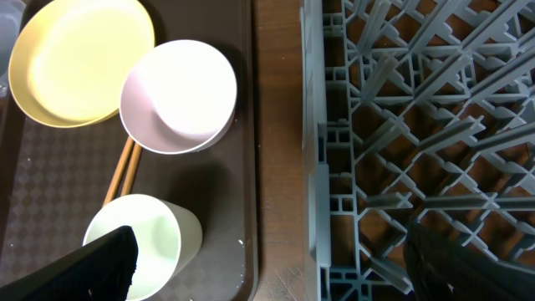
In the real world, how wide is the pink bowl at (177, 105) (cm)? The pink bowl at (177, 105): about 11.4 centimeters.
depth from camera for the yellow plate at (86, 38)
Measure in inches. Approximately 13.4 inches.
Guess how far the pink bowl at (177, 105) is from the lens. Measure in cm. I'd estimate 30.2 centimeters.
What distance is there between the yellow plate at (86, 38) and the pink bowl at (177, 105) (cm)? roughly 16.4 centimeters
